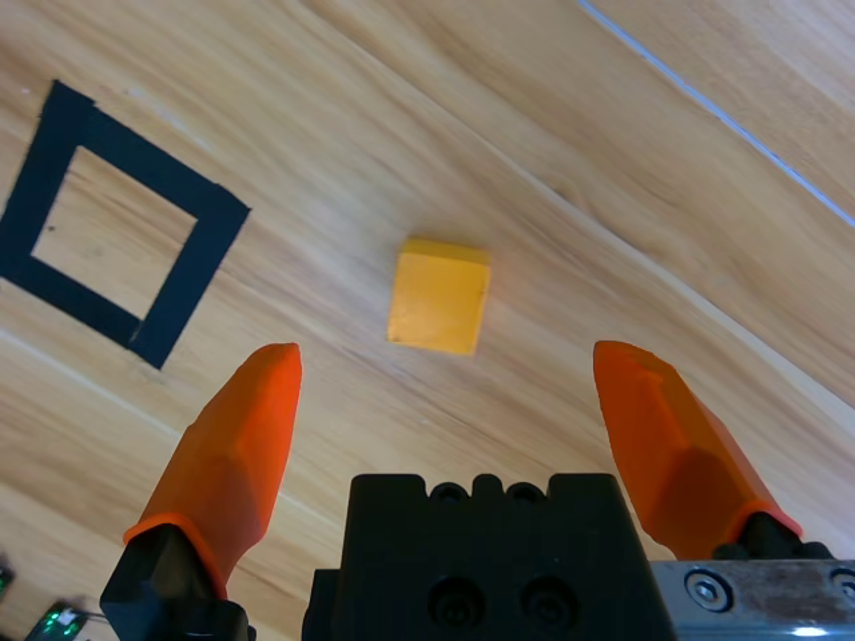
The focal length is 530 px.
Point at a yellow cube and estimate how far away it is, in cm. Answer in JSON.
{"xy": [440, 295], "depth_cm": 21.7}
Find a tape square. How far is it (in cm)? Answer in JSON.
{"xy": [151, 152], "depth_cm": 24.2}
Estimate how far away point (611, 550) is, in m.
0.070
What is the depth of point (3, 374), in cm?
28.0
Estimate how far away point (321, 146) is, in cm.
23.9
